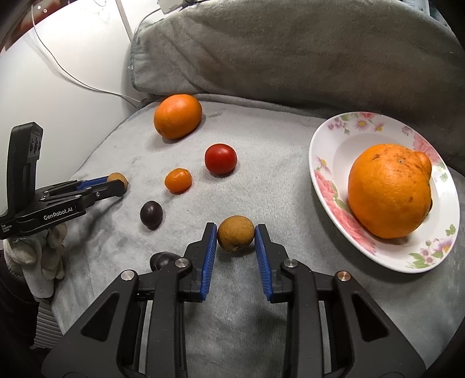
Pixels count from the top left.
Q: If the photo were rotated 180 degrees, would the dark cherry at x=150, y=211 be to the right or left of the red tomato at x=220, y=156?
A: right
Q: With col = int(2 * x / width), which index would the dark cherry at x=150, y=211 get, column 1 or column 0?
A: column 0
